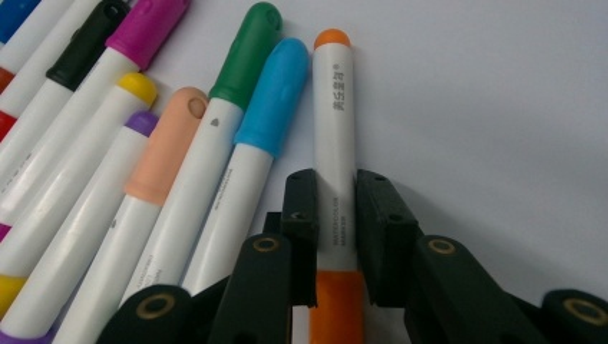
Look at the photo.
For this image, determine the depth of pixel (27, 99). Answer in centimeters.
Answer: Depth: 13.7 cm.
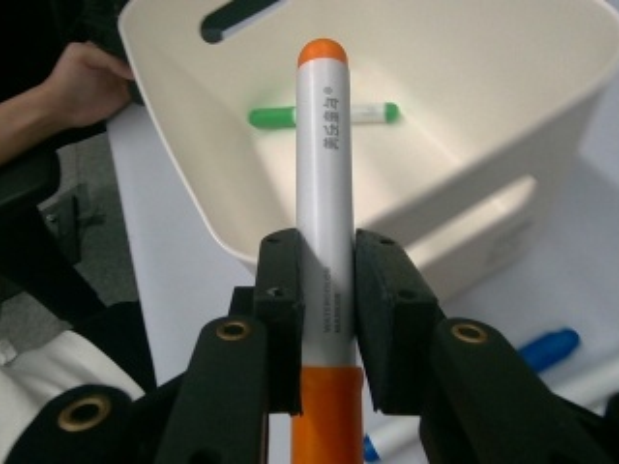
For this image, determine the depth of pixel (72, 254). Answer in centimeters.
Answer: Depth: 130.4 cm.
